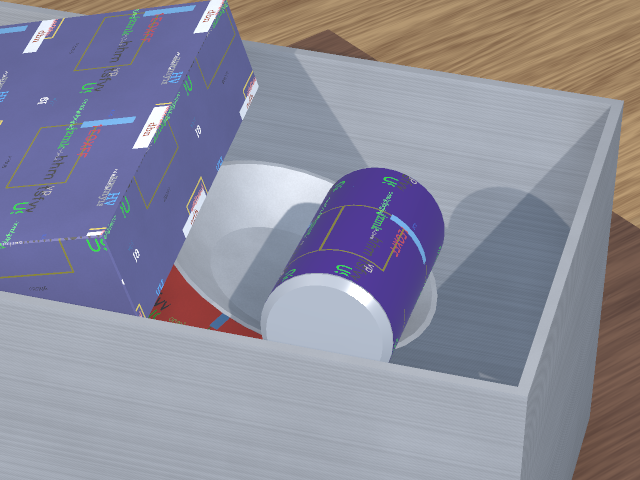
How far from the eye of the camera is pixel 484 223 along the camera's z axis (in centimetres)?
136.9

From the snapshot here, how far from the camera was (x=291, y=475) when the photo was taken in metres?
1.167

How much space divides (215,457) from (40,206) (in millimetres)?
148

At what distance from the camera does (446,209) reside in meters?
1.371

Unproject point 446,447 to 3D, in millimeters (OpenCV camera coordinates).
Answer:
(59, 96, 1131)

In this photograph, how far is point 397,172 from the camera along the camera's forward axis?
1.253 m

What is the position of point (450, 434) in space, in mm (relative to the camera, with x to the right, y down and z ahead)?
(60, 90, 1126)

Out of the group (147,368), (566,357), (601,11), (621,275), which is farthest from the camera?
(601,11)

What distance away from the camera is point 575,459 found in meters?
1.391

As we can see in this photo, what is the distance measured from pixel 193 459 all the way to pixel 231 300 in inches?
4.37

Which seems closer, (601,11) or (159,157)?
(159,157)

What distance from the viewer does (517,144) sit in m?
1.333

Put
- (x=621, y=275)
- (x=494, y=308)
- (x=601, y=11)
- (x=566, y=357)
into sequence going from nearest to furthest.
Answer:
(x=566, y=357) < (x=494, y=308) < (x=621, y=275) < (x=601, y=11)

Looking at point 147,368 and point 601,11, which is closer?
point 147,368

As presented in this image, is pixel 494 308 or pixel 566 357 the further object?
pixel 494 308

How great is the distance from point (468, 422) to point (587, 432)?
12.51 inches

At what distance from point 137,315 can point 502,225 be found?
0.273 metres

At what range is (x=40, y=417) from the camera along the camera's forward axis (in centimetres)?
119.0

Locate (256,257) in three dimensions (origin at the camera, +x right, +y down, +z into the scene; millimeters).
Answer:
(-34, 9, 1295)

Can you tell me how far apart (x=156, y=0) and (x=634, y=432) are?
6.891ft

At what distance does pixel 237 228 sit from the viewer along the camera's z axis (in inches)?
51.53

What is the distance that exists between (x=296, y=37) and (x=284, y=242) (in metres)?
2.064

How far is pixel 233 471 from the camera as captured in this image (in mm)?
1176
